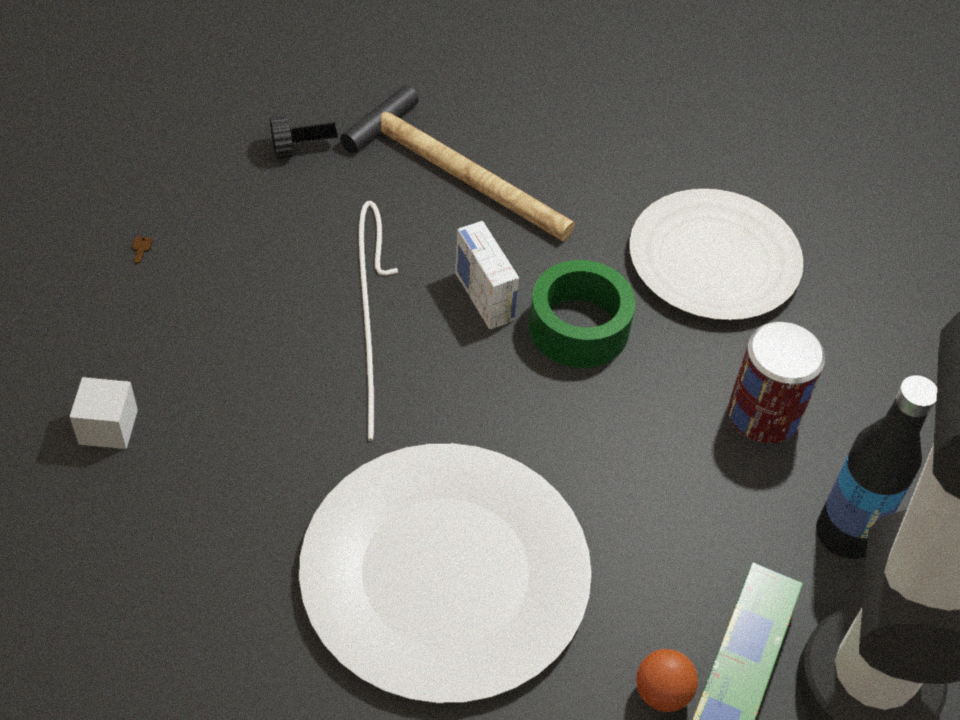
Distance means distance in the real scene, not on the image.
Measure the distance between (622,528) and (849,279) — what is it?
1.386 feet

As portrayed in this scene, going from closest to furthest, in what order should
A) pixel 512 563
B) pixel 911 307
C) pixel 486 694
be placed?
pixel 486 694 < pixel 512 563 < pixel 911 307

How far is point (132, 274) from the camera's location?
1478 millimetres

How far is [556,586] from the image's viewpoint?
126.5cm

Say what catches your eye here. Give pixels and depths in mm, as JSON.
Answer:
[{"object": "hammer", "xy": [449, 161], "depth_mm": 1573}, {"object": "bolt", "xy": [297, 135], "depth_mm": 1579}]

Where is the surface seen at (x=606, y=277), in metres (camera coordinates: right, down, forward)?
(0.132, -0.086, 1.445)

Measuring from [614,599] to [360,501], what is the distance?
0.255 metres

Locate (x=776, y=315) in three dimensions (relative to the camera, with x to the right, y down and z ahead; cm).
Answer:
(31.9, -4.8, 148.7)

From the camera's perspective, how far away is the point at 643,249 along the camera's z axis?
1.518 meters

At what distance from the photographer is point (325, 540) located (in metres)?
1.280

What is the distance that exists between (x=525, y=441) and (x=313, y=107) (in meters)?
0.530

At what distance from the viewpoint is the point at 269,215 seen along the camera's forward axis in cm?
153.9

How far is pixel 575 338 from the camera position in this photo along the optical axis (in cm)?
139.4

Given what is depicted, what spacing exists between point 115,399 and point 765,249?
718 mm

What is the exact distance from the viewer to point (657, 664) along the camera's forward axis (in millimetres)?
1180

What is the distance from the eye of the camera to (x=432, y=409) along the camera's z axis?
1.391m

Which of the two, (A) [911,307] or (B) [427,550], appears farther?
(A) [911,307]

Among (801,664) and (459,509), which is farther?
(459,509)
